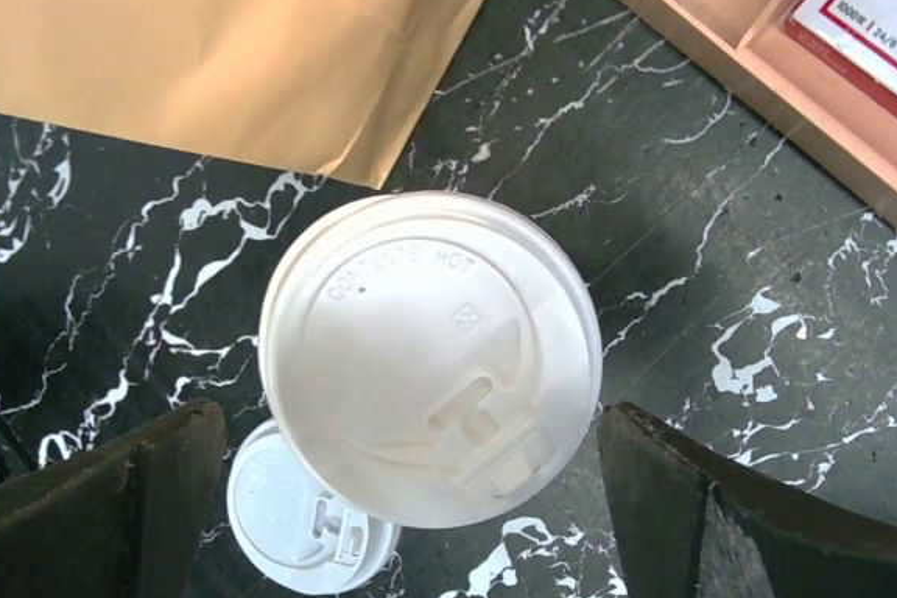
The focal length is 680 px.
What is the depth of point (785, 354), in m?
0.25
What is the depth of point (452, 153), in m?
0.28
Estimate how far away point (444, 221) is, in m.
0.17
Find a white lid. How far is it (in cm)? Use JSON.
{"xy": [429, 335], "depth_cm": 17.1}
